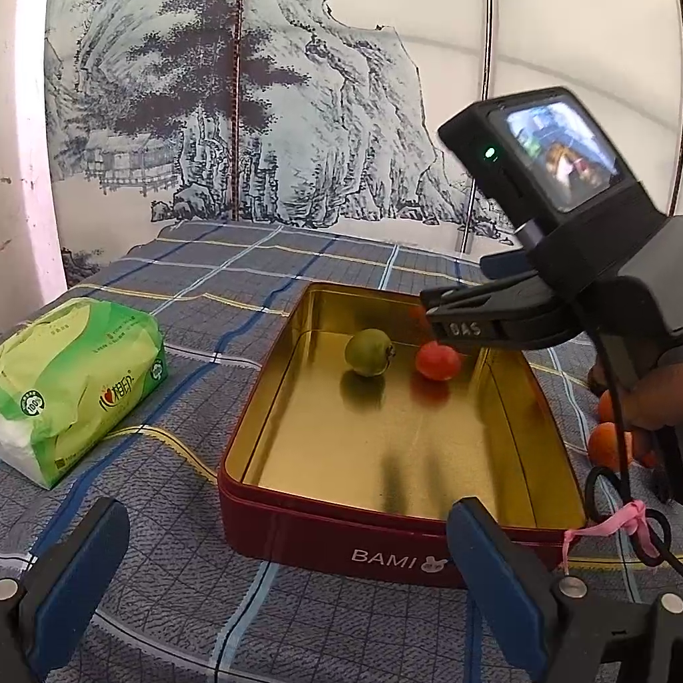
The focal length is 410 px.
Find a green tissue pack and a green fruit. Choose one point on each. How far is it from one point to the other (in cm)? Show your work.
Green tissue pack: at (49, 392), depth ≈ 21.1 cm
Green fruit: at (367, 353), depth ≈ 30.1 cm
Offset across the image ≈ 19.9 cm
Depth offset = 30.1 - 21.1 = 9.0 cm
Straight-line distance = sqrt(offset across the image^2 + depth offset^2) = sqrt(19.9^2 + 9.0^2) = 21.8 cm
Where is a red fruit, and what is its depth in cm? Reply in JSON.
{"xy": [437, 362], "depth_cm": 30.7}
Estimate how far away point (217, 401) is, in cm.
27.6
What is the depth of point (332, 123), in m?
0.683
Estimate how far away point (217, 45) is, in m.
0.601
